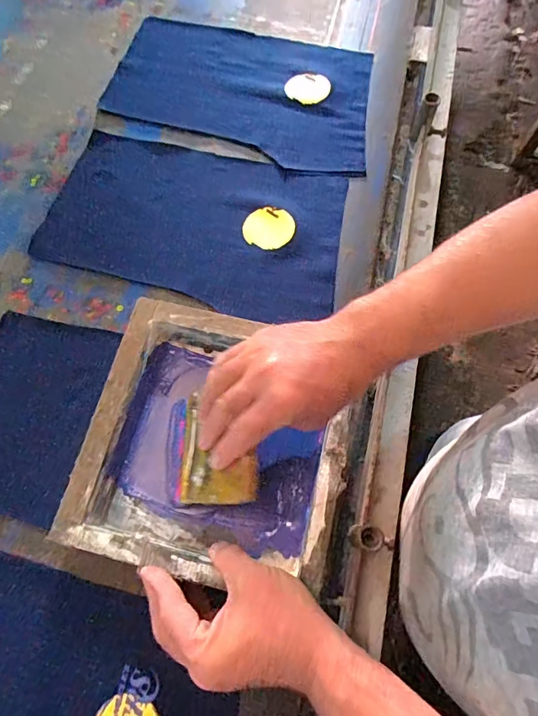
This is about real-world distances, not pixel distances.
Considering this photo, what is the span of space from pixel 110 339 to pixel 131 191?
20.4 centimetres

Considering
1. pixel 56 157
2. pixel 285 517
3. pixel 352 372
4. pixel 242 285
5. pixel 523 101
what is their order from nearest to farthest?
pixel 352 372
pixel 285 517
pixel 242 285
pixel 56 157
pixel 523 101

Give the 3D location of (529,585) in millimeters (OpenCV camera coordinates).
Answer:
(151, 132, 265)

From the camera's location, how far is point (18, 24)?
0.674m

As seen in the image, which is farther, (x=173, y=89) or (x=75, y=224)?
(x=173, y=89)

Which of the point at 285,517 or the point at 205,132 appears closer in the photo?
the point at 285,517

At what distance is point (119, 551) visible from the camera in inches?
15.07

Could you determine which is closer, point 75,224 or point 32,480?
point 32,480

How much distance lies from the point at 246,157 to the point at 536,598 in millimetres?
546

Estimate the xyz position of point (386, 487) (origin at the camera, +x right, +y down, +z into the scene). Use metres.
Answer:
(0.115, 0.127, 0.450)

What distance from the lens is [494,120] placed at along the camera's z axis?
180.3 centimetres

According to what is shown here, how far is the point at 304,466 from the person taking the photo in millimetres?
450

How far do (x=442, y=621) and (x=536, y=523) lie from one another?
0.386ft

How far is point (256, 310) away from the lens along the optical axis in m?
0.516

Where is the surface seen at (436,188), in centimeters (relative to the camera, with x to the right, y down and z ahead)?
(21.6, -21.9, 59.0)

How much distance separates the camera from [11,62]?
0.656 metres

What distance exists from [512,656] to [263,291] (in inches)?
15.23

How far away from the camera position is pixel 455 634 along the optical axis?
0.331 m

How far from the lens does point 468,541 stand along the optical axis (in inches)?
12.89

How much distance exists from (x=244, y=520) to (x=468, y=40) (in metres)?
2.214

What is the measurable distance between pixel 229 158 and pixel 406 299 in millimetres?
344

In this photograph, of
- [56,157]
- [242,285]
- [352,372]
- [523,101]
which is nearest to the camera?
[352,372]

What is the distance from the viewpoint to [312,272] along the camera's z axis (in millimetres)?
533
